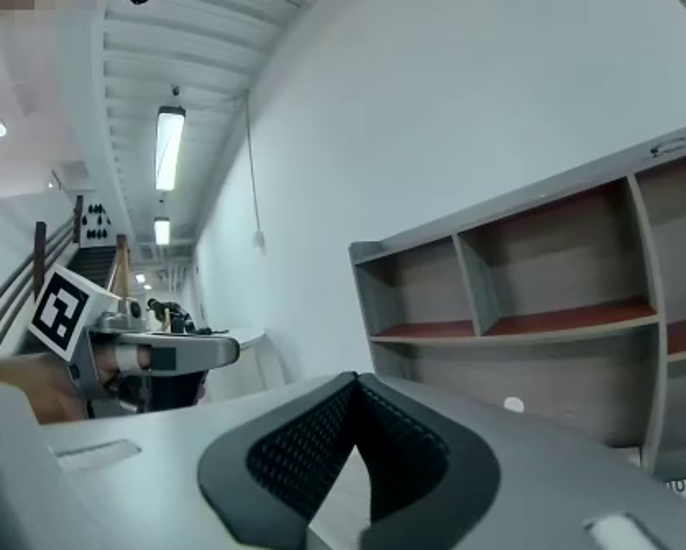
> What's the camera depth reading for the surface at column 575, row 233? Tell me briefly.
Roughly 354mm.
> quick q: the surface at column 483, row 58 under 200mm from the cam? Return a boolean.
False
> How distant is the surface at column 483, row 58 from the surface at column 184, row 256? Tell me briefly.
Around 5723mm.
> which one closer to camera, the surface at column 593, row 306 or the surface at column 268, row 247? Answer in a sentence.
It looks like the surface at column 593, row 306 is nearer.
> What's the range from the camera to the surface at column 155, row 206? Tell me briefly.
Approximately 2952mm.
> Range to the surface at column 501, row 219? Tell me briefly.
372mm or so.
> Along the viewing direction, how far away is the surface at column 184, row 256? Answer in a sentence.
Its depth is about 4795mm.
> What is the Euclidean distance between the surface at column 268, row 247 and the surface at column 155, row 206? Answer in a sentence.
It's about 2756mm.
